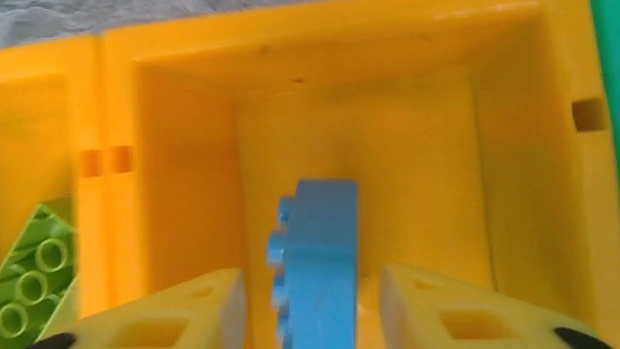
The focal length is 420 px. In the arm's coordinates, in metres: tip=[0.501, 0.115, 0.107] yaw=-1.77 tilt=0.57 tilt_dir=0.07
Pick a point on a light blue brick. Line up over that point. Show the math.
Light blue brick: pixel (318, 278)
Spot straight below the gripper: (321, 272)
Offset right in the image ≈ -0.001 m
Offset up in the image ≈ -0.001 m
Image right, in the arm's axes = (cos(yaw), sin(yaw)) = (cos(-1.77), sin(-1.77)) = (-0.198, -0.980)
Image up, in the arm's axes = (-sin(yaw), cos(yaw)) = (0.980, -0.198)
Move = offset right * image right + offset up * image up = -0.001 * (-0.198, -0.980) + (-0.001) * (0.980, -0.198) = (-0.001, 0.001) m
Goal = tip + move = (0.501, 0.115) + (-0.001, 0.001) = (0.500, 0.116) m
Length of the move = sqrt((-0.001)^2 + 0.001^2) = 0.001 m
Lined up to begin with (within 0.02 m)? 0.001 < 0.02, so yes
